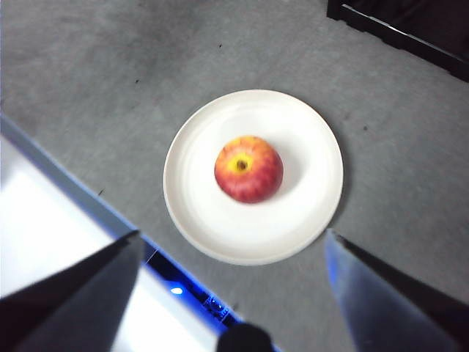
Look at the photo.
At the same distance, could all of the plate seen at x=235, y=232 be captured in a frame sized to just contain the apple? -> no
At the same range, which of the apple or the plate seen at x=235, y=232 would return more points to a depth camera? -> the plate
